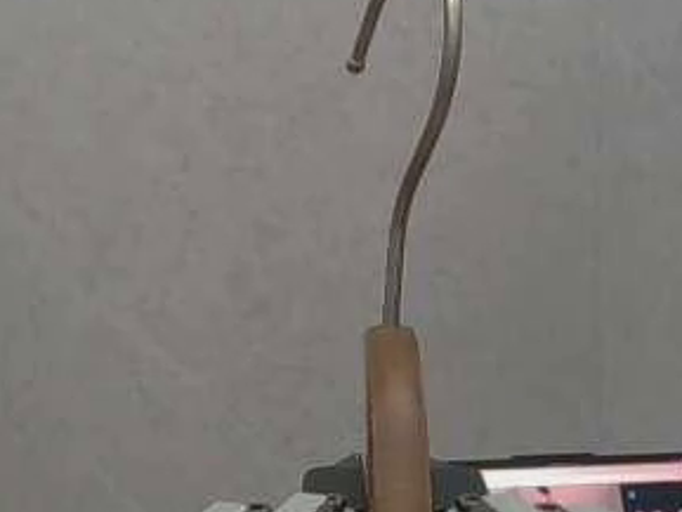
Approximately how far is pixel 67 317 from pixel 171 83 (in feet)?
0.860

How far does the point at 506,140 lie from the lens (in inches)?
38.86

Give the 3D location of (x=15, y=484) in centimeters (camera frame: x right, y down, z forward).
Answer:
(-33.2, 23.3, 93.4)

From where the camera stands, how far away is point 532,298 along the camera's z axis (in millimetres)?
986

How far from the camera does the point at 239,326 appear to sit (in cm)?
95.7

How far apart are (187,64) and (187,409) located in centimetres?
35.6

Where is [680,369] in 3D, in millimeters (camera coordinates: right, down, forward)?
(369, 123, 999)

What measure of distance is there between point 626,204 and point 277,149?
0.381 meters

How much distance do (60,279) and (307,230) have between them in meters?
0.258

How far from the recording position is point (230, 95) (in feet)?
3.147

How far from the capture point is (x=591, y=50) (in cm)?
99.8

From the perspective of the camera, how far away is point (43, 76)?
943 mm

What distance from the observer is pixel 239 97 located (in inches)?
37.80

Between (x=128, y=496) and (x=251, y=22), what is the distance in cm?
50.6

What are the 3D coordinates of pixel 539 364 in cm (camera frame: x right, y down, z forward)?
(21.2, 11.6, 98.5)

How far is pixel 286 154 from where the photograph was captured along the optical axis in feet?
3.162

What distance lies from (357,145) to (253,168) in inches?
4.37

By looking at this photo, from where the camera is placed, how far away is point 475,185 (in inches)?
38.75
